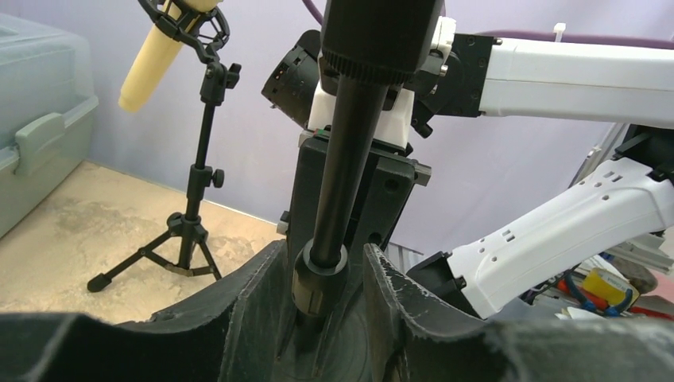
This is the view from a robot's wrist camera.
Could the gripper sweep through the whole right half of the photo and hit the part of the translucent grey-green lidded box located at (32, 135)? no
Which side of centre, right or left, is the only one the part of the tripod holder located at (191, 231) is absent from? right
